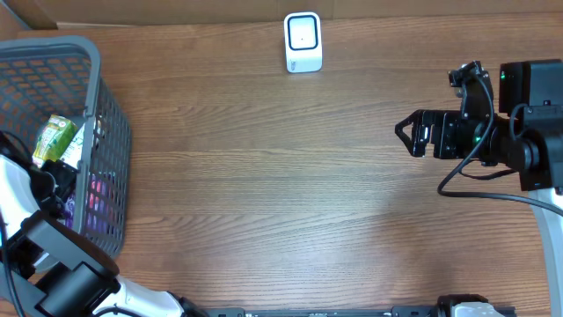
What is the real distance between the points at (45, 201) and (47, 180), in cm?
4.6
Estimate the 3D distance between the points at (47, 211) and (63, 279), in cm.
32.9
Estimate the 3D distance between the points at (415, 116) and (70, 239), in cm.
46.4
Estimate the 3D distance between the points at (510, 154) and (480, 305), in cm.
33.8
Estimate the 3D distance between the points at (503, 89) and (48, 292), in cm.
58.0
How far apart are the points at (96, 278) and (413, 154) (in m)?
0.44
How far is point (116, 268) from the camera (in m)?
0.51
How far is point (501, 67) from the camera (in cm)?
47.5
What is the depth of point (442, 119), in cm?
54.2
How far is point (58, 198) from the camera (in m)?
0.75
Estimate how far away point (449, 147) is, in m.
0.55
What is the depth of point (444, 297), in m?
0.70
